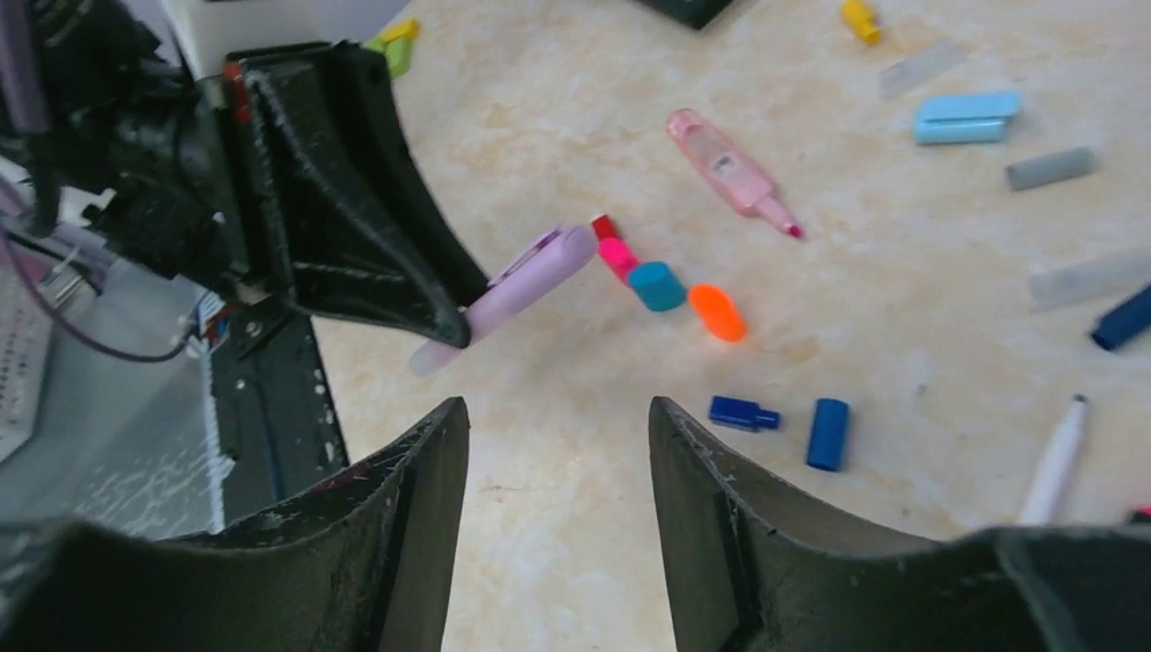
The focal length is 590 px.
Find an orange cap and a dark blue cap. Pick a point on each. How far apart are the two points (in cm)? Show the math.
Orange cap: at (713, 304), depth ≈ 30.1 cm
Dark blue cap: at (832, 410), depth ≈ 26.7 cm
Difference across the image ≈ 6.9 cm
Depth difference = 30.1 − 26.7 = 3.4 cm
Straight-line distance = √(difference across the image² + depth difference²) = √(6.9² + 3.4²) = 7.7 cm
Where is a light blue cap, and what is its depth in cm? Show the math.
Location: (957, 118)
Edge pixels: (966, 95), (967, 141)
Span in the image = √((967 − 966)² + (141 − 95)²) = 46 px
Real span ≈ 2.3 cm
Distance from the camera = focal length × real span ÷ span in the image = 590 × 2.3 ÷ 46 = 29.5 cm
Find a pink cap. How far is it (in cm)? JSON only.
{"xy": [616, 254], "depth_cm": 34.6}
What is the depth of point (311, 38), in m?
0.239
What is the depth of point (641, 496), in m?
0.307
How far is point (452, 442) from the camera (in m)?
0.123
